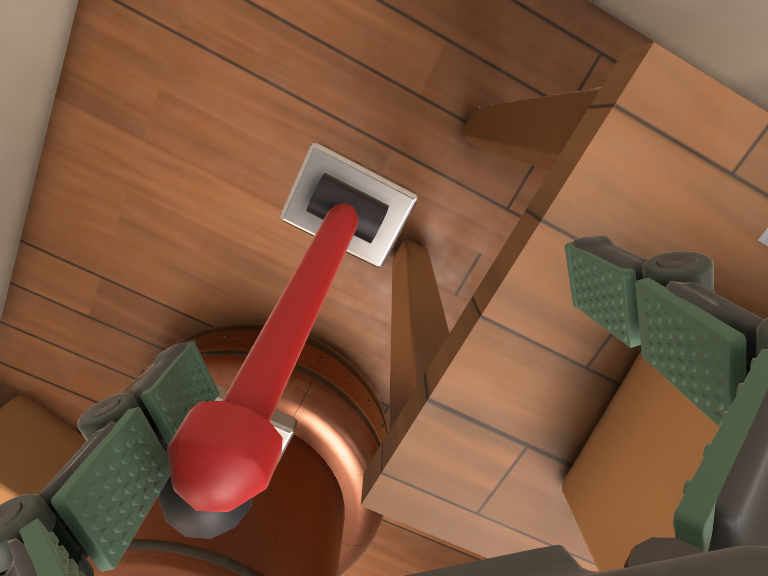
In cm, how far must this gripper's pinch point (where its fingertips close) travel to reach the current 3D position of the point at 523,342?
12.0

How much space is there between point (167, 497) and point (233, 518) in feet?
0.070

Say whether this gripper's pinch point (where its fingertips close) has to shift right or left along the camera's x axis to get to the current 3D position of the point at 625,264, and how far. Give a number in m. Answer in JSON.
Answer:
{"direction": "right", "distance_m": 0.067}

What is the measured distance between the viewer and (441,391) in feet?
0.888

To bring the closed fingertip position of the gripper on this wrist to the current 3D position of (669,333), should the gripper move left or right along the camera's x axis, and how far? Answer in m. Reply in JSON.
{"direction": "right", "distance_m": 0.068}

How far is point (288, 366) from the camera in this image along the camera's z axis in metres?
0.156

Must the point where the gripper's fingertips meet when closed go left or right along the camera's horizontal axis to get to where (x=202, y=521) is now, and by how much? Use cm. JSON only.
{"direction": "left", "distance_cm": 5.5}

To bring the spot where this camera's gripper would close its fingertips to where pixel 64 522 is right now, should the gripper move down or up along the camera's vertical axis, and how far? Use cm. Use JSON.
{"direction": "down", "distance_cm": 4.4}

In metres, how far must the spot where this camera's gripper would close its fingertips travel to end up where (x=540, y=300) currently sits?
0.117

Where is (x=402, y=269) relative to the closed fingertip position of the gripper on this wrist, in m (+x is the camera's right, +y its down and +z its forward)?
(0.027, -0.039, 0.508)

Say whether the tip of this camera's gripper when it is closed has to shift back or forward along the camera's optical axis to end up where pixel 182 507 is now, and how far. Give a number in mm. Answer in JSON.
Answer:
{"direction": "back", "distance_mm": 30}

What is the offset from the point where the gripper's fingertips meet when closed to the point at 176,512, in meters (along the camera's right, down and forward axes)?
(-0.063, 0.056, -0.029)

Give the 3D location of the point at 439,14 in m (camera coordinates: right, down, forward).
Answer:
(0.084, -0.415, 0.705)

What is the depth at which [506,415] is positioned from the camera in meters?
0.275

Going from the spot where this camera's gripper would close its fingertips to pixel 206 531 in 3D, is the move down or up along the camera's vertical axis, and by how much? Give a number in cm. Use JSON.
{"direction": "down", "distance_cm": 6.3}

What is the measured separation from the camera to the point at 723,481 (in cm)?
6.4

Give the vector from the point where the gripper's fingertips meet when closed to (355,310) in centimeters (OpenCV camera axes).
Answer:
(-5.3, 3.0, 70.2)

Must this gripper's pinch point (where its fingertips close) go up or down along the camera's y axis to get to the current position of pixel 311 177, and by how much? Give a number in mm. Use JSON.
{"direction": "up", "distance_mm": 67}

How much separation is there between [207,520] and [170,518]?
0.013 m
